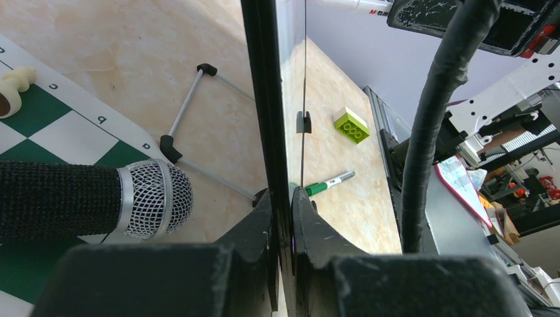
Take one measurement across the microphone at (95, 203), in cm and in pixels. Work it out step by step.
True size ≈ 3.7 cm
Opposite edges: (95, 166), (96, 234)
Size in the image = sqrt((96 - 95)^2 + (234 - 166)^2) = 68 px
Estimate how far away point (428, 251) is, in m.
0.52
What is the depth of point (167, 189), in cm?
16.9
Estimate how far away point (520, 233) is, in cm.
394.2
